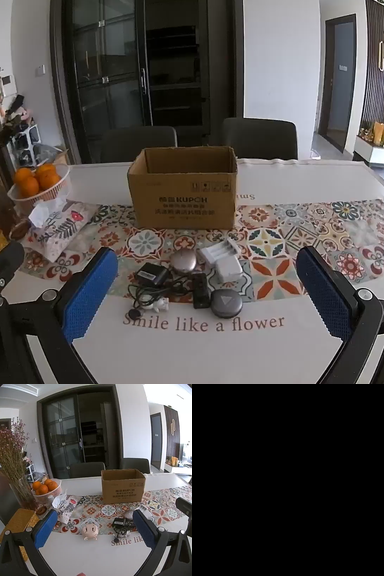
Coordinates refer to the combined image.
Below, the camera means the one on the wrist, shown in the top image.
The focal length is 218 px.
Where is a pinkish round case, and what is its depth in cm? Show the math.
Position in the image: (183, 261)
Opposite edges: (170, 260), (197, 260)
Size in pixels = 197 − 170 = 27 px
True size ≈ 5.2 cm
Distance = focal length × true size ÷ size in pixels = 218 × 5.2 ÷ 27 = 42.0 cm
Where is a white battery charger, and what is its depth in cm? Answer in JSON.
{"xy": [220, 254], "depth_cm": 43.5}
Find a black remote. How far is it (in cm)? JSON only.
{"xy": [200, 291], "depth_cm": 34.1}
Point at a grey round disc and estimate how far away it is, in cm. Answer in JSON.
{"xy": [226, 302], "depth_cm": 31.9}
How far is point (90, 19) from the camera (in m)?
1.206
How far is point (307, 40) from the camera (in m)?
1.216
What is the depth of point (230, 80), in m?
1.618
